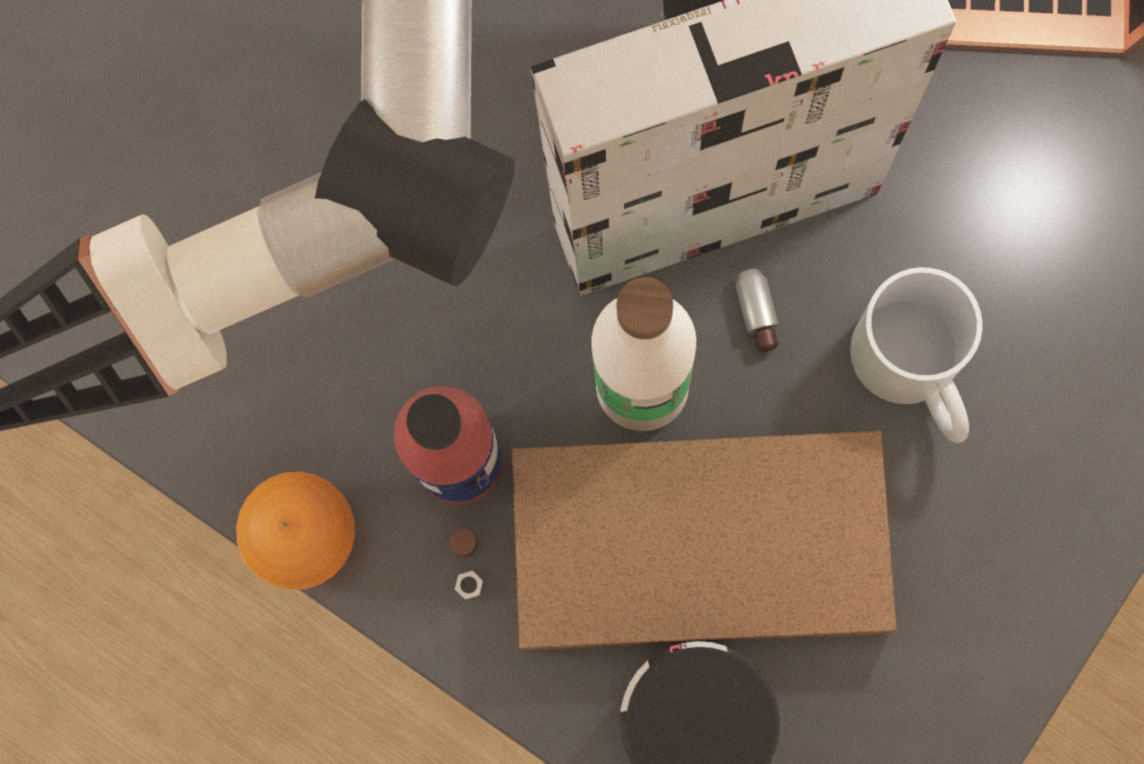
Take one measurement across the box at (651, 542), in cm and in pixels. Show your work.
True size ≈ 23.1 cm
Opposite edges: (515, 549), (889, 532)
Apparent size = √((889 − 515)² + (549 − 532)²) = 374 px
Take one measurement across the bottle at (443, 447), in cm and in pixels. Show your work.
True size ≈ 5.4 cm
Opposite edges: (407, 466), (490, 424)
Apparent size = √((490 − 407)² + (466 − 424)²) = 93 px
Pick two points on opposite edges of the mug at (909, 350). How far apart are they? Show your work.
True size ≈ 7.3 cm
Opposite edges: (851, 343), (969, 358)
Apparent size = √((969 − 851)² + (358 − 343)²) = 119 px
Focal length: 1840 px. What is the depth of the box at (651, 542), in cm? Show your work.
Depth = focal length × true size / apparent size = 1840 × 23.1 / 374 = 113.6 cm
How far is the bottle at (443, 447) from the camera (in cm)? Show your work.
Depth = focal length × true size / apparent size = 1840 × 5.4 / 93 = 106.8 cm
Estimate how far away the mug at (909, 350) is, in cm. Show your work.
Depth = focal length × true size / apparent size = 1840 × 7.3 / 119 = 112.9 cm
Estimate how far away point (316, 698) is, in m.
1.90
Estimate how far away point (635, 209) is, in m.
1.05
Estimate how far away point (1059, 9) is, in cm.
121.7
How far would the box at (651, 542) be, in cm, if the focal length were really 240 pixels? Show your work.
Depth = focal length × true size / apparent size = 240 × 23.1 / 374 = 14.8 cm
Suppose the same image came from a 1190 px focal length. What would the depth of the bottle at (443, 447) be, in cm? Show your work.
Depth = focal length × true size / apparent size = 1190 × 5.4 / 93 = 69.1 cm
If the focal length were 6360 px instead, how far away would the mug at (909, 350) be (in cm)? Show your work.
Depth = focal length × true size / apparent size = 6360 × 7.3 / 119 = 390.2 cm
